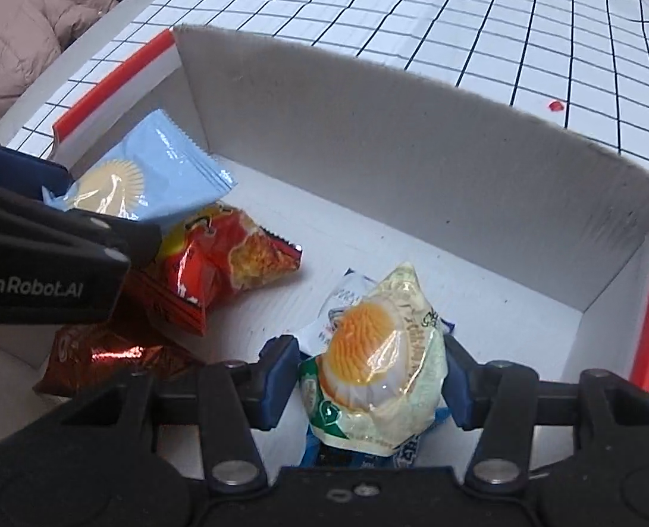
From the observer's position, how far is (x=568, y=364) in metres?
0.208

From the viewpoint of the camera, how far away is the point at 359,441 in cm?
12.6

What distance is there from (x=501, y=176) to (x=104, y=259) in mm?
167

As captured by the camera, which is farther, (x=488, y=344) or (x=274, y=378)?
(x=488, y=344)

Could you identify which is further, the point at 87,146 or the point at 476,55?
the point at 476,55

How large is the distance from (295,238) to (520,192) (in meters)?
0.138

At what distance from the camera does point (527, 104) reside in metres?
0.319

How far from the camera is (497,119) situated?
0.169 metres

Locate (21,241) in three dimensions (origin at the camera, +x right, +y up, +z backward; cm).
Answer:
(-6.4, 0.4, -7.8)

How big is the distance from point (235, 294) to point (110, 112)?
129 millimetres

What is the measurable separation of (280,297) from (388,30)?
29.6cm

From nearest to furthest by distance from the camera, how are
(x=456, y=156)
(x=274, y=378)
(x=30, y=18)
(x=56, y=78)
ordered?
(x=274, y=378) → (x=456, y=156) → (x=56, y=78) → (x=30, y=18)

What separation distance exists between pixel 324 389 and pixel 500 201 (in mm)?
130

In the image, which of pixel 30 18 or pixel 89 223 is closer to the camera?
pixel 89 223

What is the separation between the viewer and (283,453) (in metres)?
0.207

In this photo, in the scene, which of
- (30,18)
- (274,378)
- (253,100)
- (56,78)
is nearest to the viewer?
(274,378)

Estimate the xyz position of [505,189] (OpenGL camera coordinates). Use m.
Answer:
(0.084, 0.034, -0.194)

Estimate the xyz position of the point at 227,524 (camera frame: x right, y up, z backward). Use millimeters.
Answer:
(-13, -34, -49)

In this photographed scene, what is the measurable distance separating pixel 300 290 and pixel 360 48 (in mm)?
250

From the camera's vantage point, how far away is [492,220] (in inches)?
8.44

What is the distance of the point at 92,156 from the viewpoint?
22.0 centimetres

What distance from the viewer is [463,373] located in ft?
0.348

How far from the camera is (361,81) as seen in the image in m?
0.195
